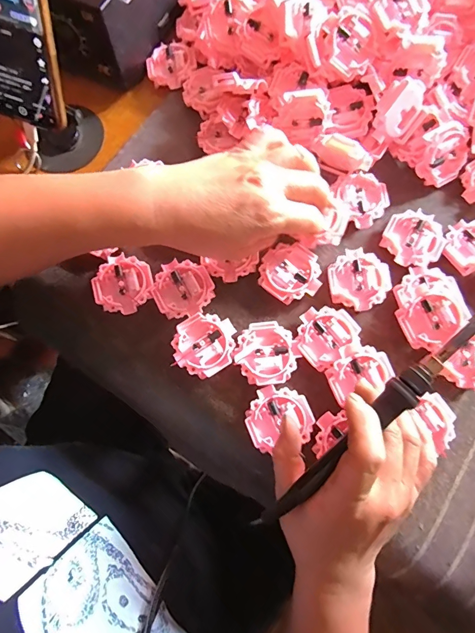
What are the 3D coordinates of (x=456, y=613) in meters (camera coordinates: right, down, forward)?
(0.173, 0.236, 0.300)

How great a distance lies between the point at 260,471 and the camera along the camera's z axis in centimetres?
32.8

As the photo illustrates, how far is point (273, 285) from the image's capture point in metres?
0.335

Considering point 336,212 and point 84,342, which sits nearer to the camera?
point 336,212

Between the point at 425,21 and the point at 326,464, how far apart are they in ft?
1.290

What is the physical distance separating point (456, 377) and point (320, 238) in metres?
0.164

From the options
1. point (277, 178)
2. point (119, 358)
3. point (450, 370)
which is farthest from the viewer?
point (119, 358)

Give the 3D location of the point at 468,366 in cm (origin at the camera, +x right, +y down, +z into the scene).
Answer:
(19.4, 4.2, 31.8)

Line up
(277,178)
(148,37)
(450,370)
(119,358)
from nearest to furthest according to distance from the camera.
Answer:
(277,178) < (450,370) < (119,358) < (148,37)

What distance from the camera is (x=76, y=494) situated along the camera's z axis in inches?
13.16

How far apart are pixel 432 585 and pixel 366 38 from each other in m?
0.461

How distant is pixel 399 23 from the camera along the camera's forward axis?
33.3 cm

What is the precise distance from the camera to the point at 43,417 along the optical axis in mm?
527

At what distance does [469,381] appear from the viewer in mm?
317

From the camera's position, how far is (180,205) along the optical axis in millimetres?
264

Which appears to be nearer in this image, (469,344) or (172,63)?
(469,344)

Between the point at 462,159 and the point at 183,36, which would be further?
the point at 183,36

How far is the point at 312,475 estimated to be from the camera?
256mm

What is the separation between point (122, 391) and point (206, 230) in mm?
196

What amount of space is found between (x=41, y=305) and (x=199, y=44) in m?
0.527

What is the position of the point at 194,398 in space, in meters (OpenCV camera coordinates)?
(-0.038, 0.072, 0.332)

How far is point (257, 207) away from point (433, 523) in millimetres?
281

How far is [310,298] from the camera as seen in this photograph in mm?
342
